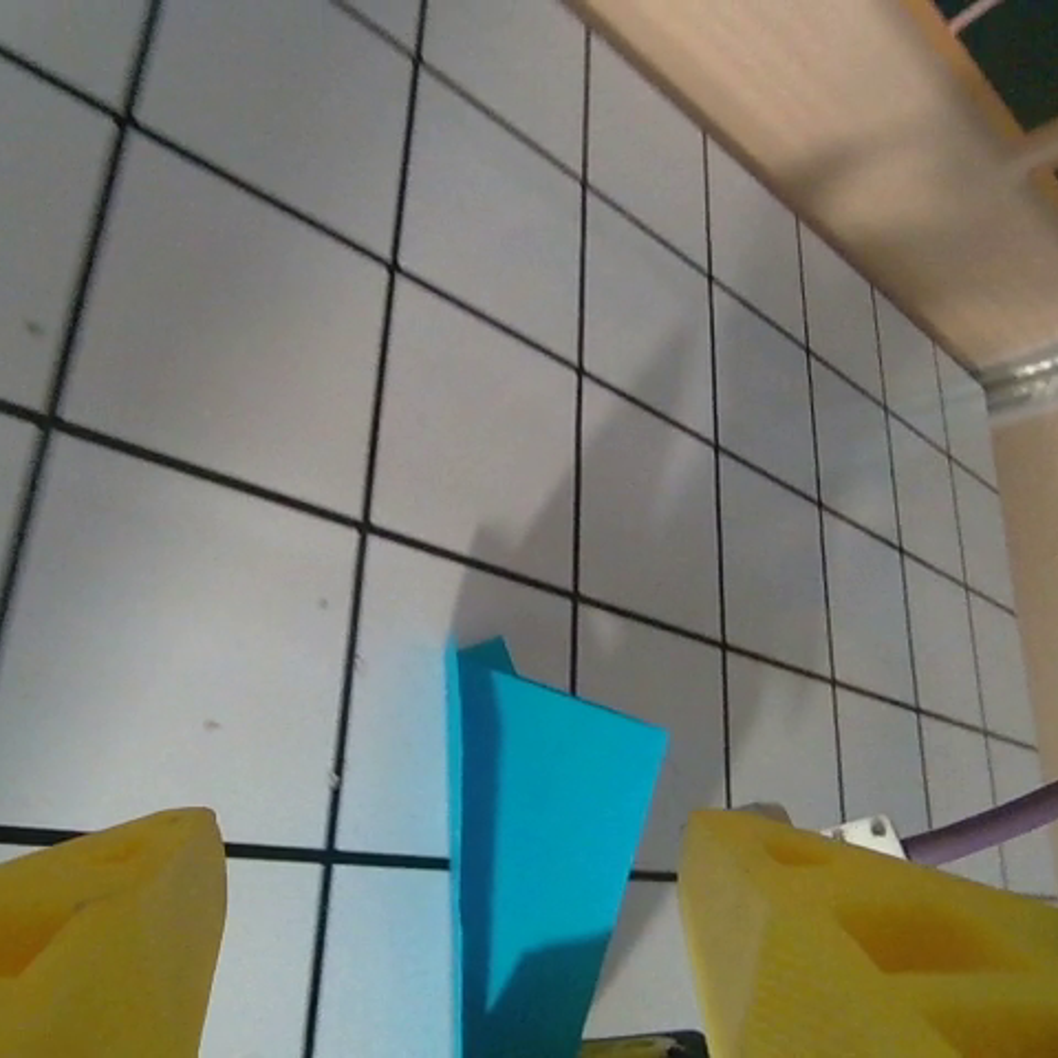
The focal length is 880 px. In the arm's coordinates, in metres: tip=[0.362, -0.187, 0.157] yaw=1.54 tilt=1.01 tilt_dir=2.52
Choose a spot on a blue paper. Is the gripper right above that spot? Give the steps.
Blue paper: pixel (556, 770)
Where the gripper would land: (27, 834)
Offset right in the image ≈ 0.131 m
Offset up in the image ≈ 0.017 m
Image right, in the arm's axes = (cos(yaw), sin(yaw)) = (cos(1.54), sin(1.54)) = (0.031, 1.000)
Image up, in the arm's axes = (-sin(yaw), cos(yaw)) = (-1.000, 0.031)
Move = offset right * image right + offset up * image up = 0.131 * (0.031, 1.000) + 0.017 * (-1.000, 0.031) = (-0.013, 0.132) m
Target = tip + move = (0.362, -0.187) + (-0.013, 0.132) = (0.349, -0.055) m
Length of the move = sqrt((-0.013)^2 + 0.132^2) = 0.133 m
Lined up (within 0.02 m)? 0.133 >= 0.02, so no
